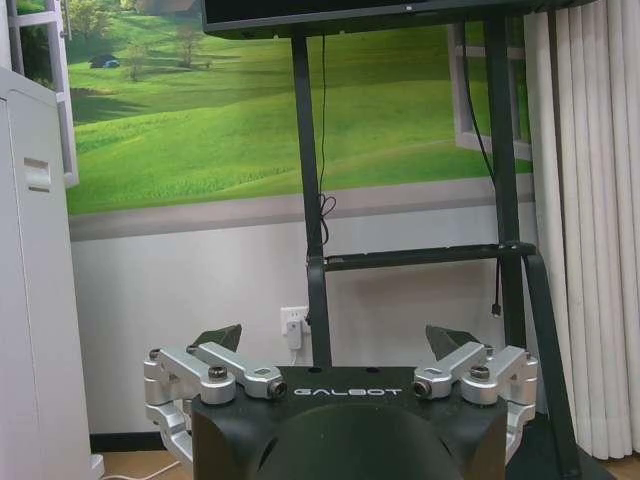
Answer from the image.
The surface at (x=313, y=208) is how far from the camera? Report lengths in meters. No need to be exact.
1.04
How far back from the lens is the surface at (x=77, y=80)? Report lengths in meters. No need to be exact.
1.22
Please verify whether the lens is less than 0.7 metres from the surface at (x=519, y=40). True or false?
False
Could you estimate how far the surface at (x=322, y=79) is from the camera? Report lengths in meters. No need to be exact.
1.16
